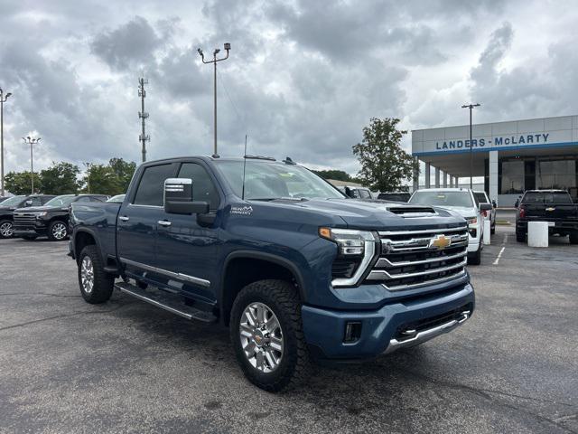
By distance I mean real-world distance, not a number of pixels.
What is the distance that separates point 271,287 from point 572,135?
40.9 metres

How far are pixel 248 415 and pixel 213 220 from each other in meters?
1.62

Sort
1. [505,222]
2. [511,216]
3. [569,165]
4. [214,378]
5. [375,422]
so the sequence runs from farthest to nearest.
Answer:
[569,165] → [511,216] → [505,222] → [214,378] → [375,422]

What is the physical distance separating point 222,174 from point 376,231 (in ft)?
5.55

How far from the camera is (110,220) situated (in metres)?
5.73

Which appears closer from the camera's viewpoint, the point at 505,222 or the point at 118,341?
the point at 118,341

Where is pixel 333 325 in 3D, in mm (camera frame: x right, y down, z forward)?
(295, 712, 3004)

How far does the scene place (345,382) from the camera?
374 centimetres

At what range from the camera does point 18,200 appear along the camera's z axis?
1867 cm

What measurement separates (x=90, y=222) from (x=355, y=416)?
15.1ft

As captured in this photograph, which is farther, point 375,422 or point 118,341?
point 118,341

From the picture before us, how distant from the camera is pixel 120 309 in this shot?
20.0ft

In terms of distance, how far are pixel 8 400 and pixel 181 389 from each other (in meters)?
1.26

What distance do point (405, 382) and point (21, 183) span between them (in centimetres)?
8975

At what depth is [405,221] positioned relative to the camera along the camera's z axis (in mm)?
3342

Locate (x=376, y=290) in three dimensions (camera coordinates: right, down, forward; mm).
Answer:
(599, 506, 3129)

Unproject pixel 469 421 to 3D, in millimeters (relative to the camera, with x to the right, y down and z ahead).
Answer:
(1217, 1382, 3076)

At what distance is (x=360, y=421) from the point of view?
308 centimetres

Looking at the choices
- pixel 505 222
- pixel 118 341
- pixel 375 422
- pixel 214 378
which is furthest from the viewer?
pixel 505 222

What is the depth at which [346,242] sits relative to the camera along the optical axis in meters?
3.10

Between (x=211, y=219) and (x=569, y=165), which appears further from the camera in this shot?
(x=569, y=165)

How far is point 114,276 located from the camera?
6047 millimetres

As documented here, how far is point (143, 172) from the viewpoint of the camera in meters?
5.51
